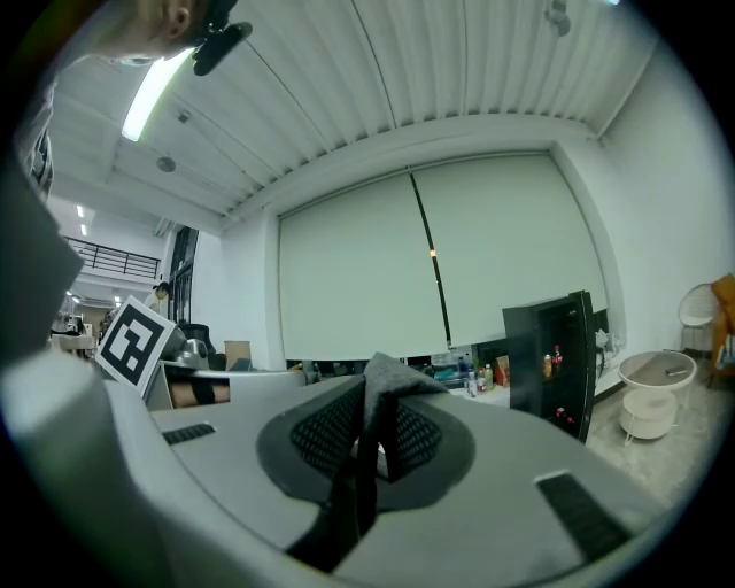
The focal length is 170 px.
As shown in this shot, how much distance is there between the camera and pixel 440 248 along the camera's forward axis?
140.5 cm

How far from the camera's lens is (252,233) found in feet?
6.45

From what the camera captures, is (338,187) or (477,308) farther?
(338,187)

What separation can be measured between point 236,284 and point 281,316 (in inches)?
33.24

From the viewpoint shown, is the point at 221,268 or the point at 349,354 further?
the point at 221,268

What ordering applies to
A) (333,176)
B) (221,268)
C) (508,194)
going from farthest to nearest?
1. (221,268)
2. (333,176)
3. (508,194)

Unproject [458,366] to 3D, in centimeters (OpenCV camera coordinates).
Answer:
(90.9, 75.6, 156.3)

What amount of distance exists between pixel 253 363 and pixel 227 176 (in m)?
2.24

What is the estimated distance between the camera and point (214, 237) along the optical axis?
2.40 metres

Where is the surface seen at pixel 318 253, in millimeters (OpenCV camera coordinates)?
(-535, -417, 1794)

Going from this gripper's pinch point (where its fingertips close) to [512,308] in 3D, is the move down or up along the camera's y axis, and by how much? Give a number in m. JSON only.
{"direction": "down", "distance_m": 0.043}

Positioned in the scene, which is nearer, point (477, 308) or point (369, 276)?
point (477, 308)

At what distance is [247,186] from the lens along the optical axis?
1.77 metres

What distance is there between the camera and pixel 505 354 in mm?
1398

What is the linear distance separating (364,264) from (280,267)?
1088 millimetres

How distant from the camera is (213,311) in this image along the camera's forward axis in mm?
2135

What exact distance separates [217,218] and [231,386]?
10.753ft

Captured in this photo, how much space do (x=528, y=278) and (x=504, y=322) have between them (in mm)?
548

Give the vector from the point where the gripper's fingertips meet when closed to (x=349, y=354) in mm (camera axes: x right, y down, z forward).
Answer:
(-169, 522, 1443)

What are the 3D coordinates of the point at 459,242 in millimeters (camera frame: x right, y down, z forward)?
(778, -421, 1356)

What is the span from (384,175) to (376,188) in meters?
0.18

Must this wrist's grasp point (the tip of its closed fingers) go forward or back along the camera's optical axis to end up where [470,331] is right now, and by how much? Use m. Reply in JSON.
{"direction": "forward", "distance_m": 1.150}

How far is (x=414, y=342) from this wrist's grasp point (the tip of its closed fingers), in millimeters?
1385

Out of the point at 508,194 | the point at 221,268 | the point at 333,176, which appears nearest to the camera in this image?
the point at 508,194

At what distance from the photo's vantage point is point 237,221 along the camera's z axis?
209.6cm

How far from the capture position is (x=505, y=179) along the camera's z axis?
1256mm

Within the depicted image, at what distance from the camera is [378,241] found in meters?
1.59
